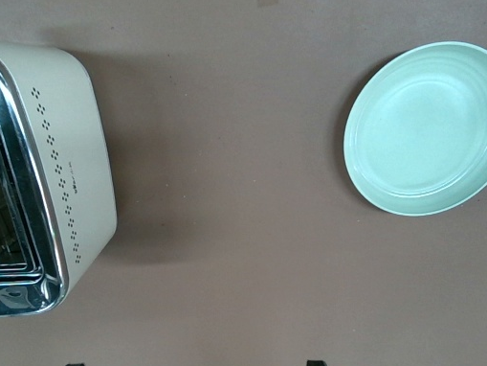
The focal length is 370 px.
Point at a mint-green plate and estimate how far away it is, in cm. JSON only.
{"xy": [432, 129], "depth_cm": 44.7}
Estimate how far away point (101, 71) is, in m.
0.440
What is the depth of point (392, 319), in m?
0.563
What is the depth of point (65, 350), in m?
0.614
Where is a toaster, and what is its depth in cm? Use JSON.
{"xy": [5, 111], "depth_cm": 28.6}
